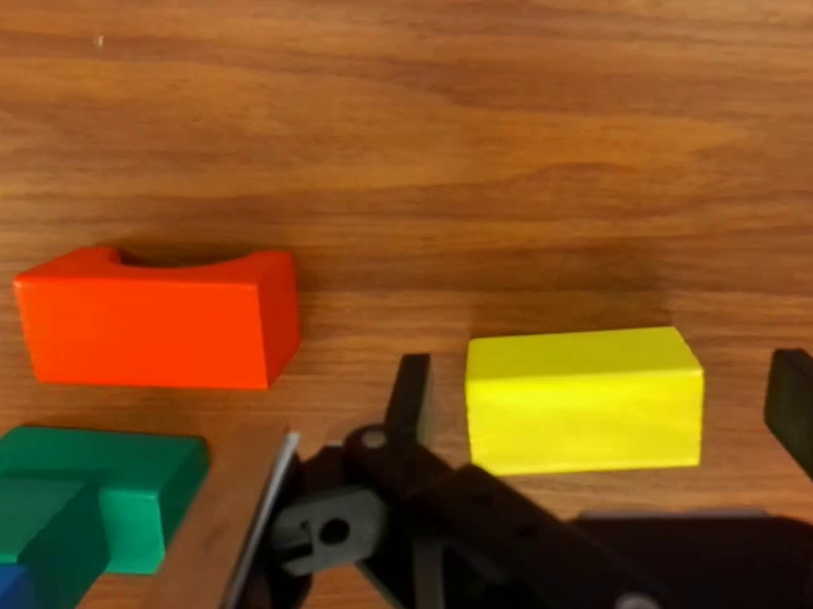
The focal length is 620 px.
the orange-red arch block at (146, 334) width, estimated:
3.1cm
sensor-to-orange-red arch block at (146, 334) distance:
15.5cm
